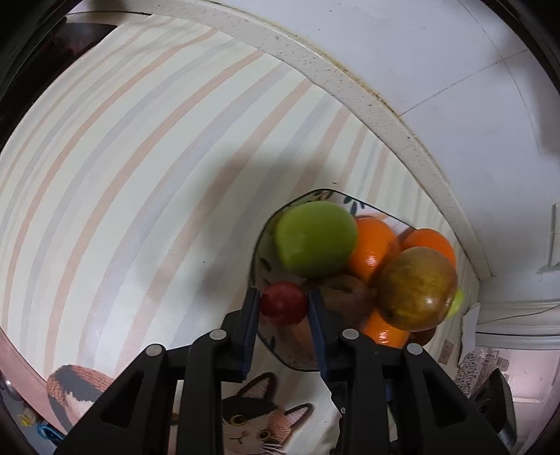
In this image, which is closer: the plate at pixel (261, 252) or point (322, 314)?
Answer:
Looks like point (322, 314).
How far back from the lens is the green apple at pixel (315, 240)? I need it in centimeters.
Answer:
Maybe 12.9 centimeters.
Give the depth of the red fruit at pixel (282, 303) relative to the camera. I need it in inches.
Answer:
4.4 inches or so.
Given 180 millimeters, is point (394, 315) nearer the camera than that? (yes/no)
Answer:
yes
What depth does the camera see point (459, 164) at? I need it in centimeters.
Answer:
I'd say 23.0 centimeters.
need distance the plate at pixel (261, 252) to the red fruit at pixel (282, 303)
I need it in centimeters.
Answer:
They're about 4.8 centimeters apart.
